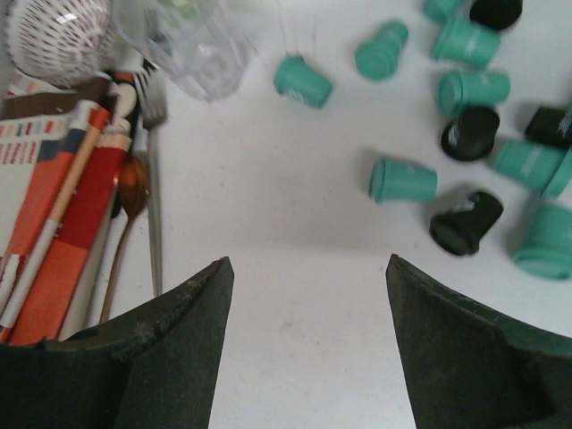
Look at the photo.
what depth is the fork at x=154, y=179 at
Roughly is fine. Write numbers in words. Answer: thirteen inches
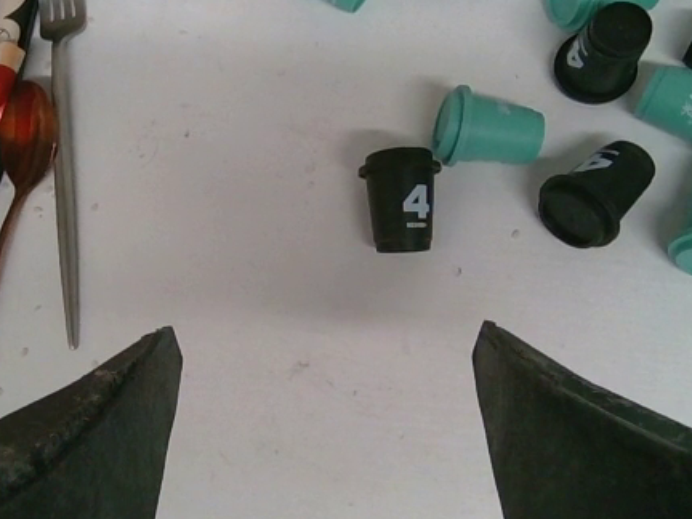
what depth is the point at x=369, y=189 at
Roughly is fine. Write numbers in words. Answer: eleven inches
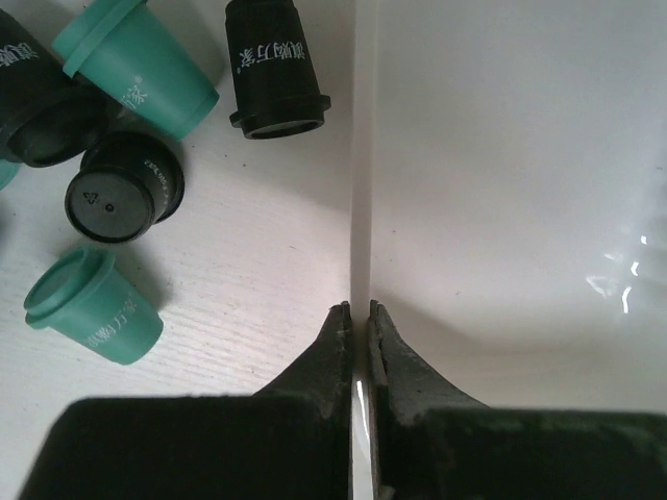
what depth is the coffee capsules at x=133, y=65 at
Roughly is fine. Write numbers in words. Answer: five inches
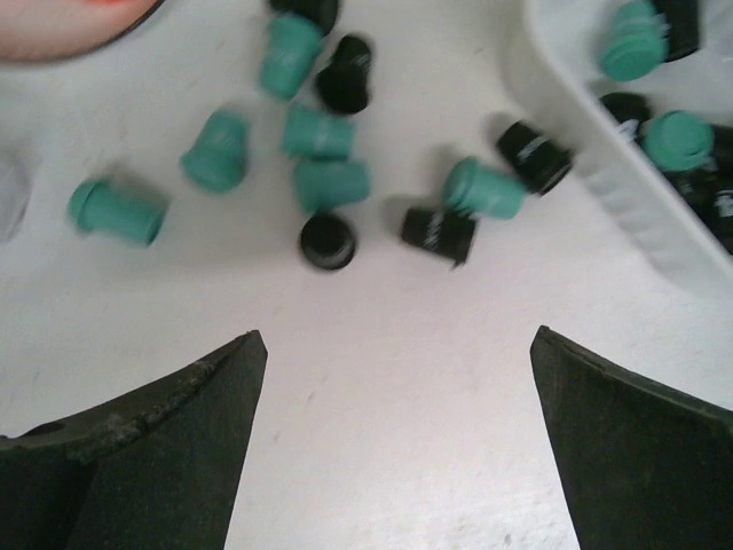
what depth is the table at x=378, y=435 at
Roughly is fine. Write numbers in words. Answer: eleven inches
